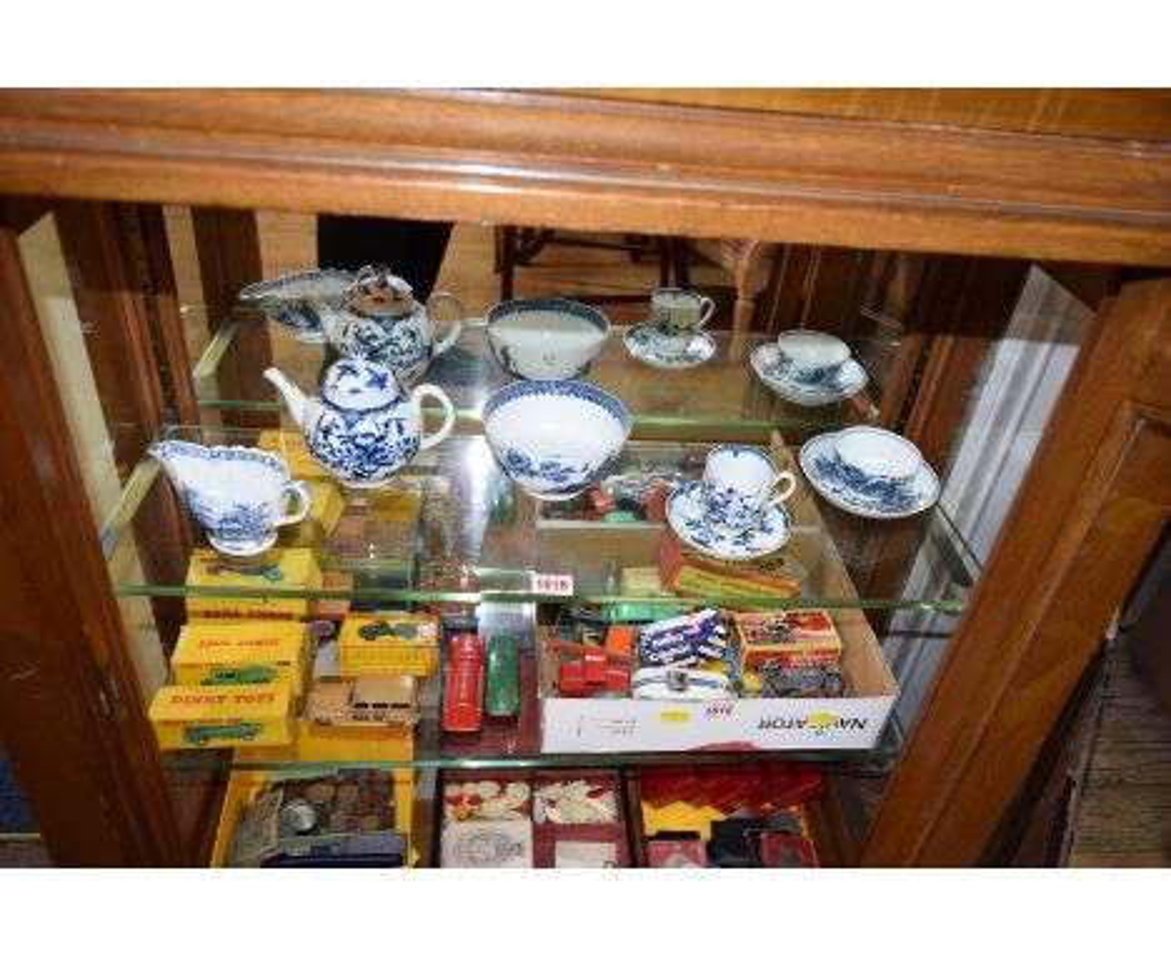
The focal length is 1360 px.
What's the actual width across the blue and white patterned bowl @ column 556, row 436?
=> ~119 mm.
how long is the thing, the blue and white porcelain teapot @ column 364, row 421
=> ~150 mm.
